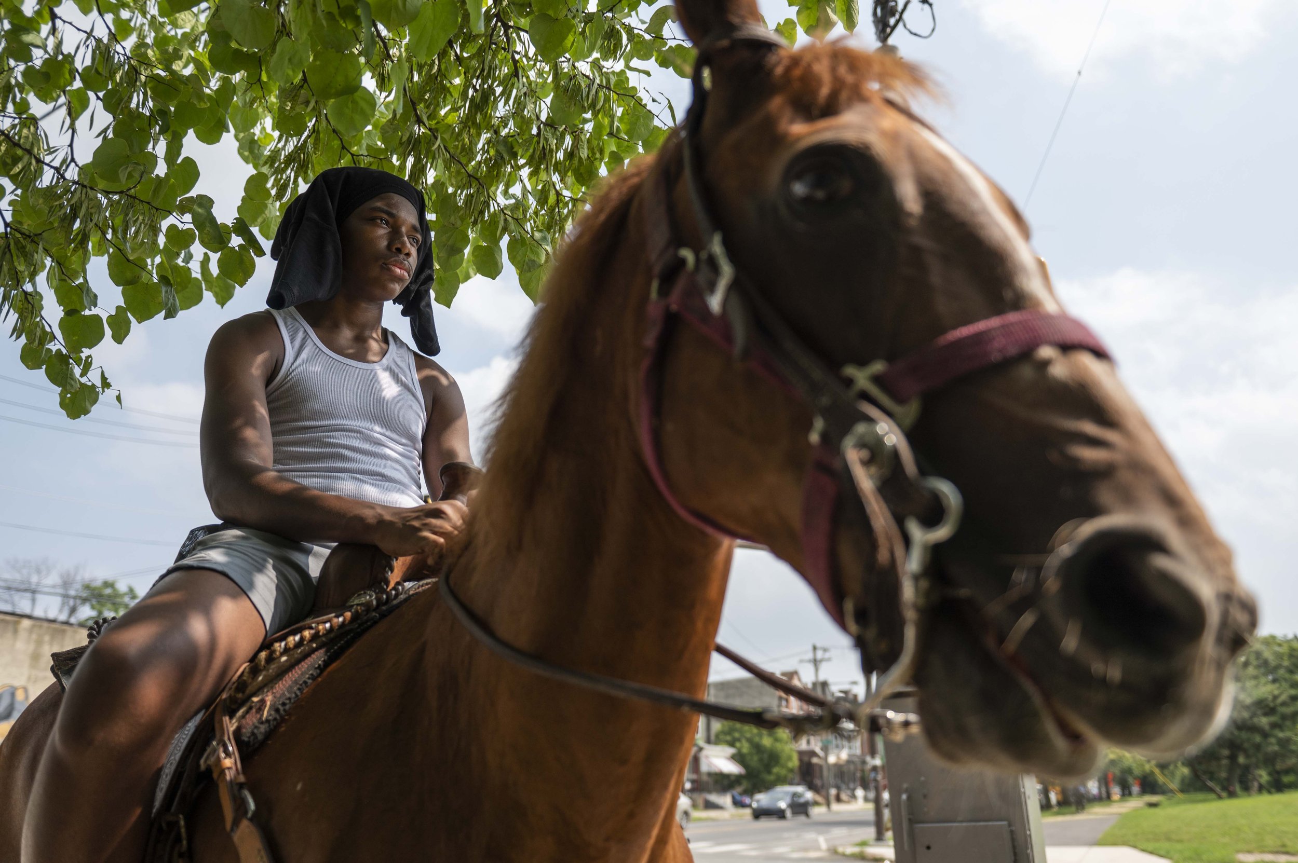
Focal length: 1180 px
I'm wondering whether the buckle on bridle seen at <719, 276> is less wide than 10 millimetres. No
longest dimension the buckle on bridle seen at <719, 276> Around 62 millimetres long.
Give the 3D distance separating the horse bridle seen at <835, 434> and the buckle on bridle seen at <719, 276>. Around 159 millimetres.
